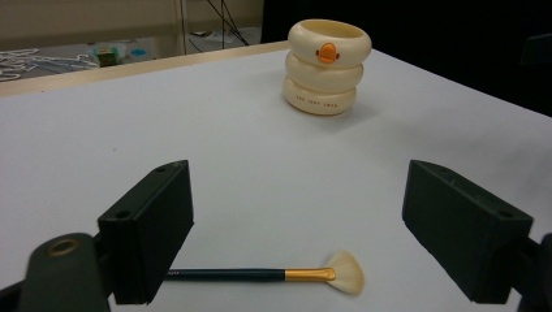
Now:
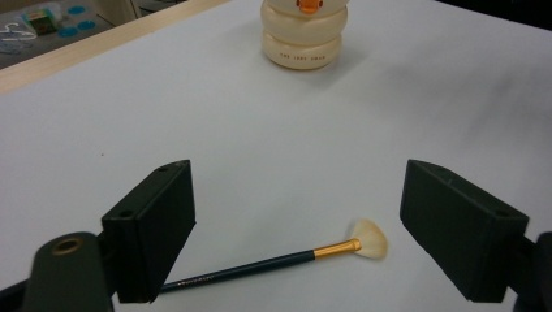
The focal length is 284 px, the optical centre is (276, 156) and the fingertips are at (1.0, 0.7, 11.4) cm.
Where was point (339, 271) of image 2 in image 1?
[308, 297]
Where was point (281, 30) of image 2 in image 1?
[301, 76]
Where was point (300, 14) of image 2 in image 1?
[318, 63]
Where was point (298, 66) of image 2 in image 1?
[312, 110]
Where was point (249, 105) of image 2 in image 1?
[258, 134]
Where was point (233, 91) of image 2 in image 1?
[247, 120]
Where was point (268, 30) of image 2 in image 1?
[290, 75]
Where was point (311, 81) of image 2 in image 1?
[322, 124]
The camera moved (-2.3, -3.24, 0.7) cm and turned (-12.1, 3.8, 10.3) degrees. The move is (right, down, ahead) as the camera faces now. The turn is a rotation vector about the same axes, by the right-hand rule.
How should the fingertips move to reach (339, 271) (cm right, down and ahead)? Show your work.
Same point in image 1: (308, 297)
Lens distortion: small
Without the rotation = (308, 297) rotated by (12.1, -3.8, -10.3) degrees = (305, 222)
Disparity in y = 222 − 271 = -49 px
Pixels from centre = 222 − 156 = 66 px
Depth = (focal length × move down − pixels from centre × move ahead) ÷ disparity = (284 × (-3.24) − 66 × 0.7) ÷ (-49) = (-920.16 − 46.2) ÷ (-49) = -966.36 ÷ (-49) = 19.7 cm
Right of the camera = (x − centre x) × depth ÷ focal length = (339 − 276) × 19.7 ÷ 284 = 4.4 cm
Down from the camera = (y − centre y) × depth ÷ focal length = (271 − 156) × 19.7 ÷ 284 = 8.0 cm
From the fingertips = (right, down, depth) − fingertips = (4.4, 8.0, 19.7) − (1.0, 0.7, 11.4) = (3.4, 7.3, 8.3) cm
Is that point where the fingertips would close? no
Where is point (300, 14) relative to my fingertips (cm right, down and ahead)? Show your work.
Same point in image 1: (318, 63)
Lens distortion: small
Without the rotation = (318, 63) rotated by (12.1, -3.8, -10.3) degrees = (278, -14)
Disparity in y = -14 − 14 = -28 px
Pixels from centre = -14 − 156 = -170 px
Depth = (focal length × move down − pixels from centre × move ahead) ÷ disparity = (284 × (-3.24) − (-170) × 0.7) ÷ (-28) = (-920.16 − (-119)) ÷ (-28) = -801.16 ÷ (-28) = 28.6 cm
Right of the camera = (x − centre x) × depth ÷ focal length = (300 − 276) × 28.6 ÷ 284 = 2.4 cm
Down from the camera = (y − centre y) × depth ÷ focal length = (14 − 156) × 28.6 ÷ 284 = -14.3 cm
From the fingertips = (right, down, depth) − fingertips = (2.4, -14.3, 28.6) − (1.0, 0.7, 11.4) = (1.4, -15.0, 17.2) cm
Is that point where the fingertips would close? no
